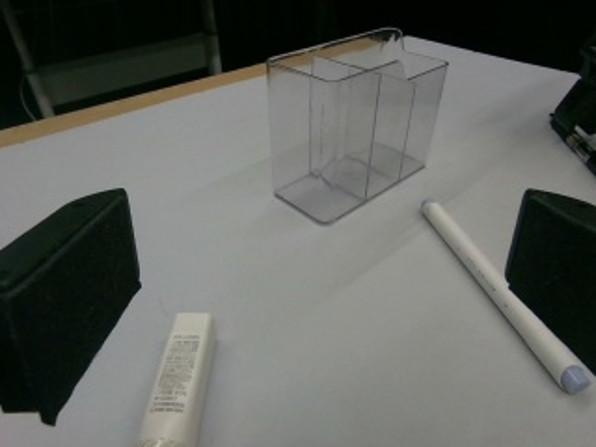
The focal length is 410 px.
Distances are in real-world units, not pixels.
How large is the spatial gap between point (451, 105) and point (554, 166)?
14.8 cm

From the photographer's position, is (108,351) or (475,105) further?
(475,105)

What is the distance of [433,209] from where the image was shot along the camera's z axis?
0.281 m

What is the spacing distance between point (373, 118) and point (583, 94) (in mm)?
225

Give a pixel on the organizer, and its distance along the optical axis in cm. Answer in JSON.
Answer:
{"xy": [356, 120], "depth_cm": 24.9}

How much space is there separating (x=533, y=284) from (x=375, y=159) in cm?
20.8

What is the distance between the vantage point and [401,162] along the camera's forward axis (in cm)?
31.7

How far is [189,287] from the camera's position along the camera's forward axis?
24.1 cm

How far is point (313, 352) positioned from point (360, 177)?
132mm

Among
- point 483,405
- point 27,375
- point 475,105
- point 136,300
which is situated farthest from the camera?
point 475,105

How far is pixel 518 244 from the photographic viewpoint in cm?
9.0

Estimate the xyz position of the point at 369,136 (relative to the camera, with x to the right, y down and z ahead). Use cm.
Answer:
(4.7, -5.7, 26.8)

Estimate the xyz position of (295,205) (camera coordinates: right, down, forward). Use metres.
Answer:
(-0.002, -0.013, 0.304)

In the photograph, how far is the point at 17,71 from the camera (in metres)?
1.481

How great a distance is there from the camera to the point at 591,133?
367mm

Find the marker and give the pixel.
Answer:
(503, 295)

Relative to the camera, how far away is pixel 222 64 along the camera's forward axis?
2.325 metres

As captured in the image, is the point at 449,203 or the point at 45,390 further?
the point at 449,203

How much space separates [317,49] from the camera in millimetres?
283
